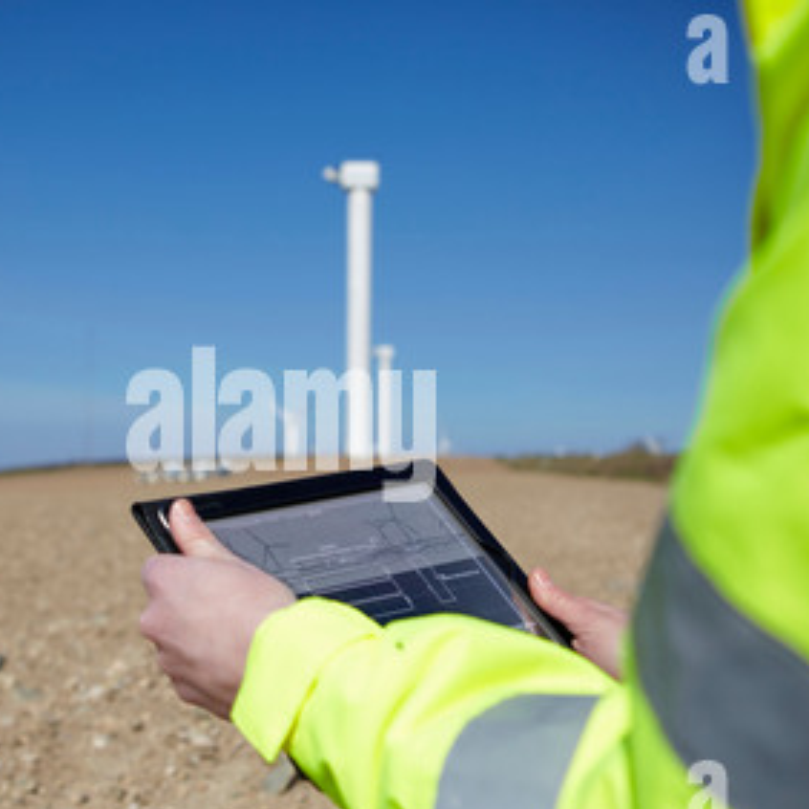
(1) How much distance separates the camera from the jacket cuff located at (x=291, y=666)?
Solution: 88.0cm.
